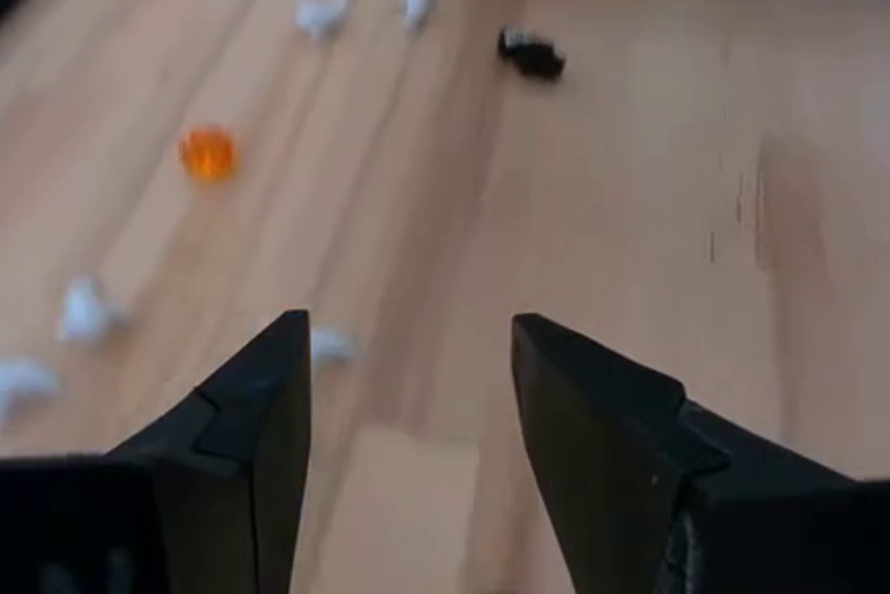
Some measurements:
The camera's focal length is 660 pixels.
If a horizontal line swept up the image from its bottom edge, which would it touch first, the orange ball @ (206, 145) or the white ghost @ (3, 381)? the white ghost
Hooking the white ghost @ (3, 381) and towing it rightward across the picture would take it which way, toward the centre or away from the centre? toward the centre
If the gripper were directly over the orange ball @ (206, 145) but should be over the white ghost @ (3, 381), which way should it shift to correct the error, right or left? left
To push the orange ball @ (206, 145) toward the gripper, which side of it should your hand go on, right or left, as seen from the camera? left
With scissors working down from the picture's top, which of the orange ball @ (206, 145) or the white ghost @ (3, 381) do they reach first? the orange ball
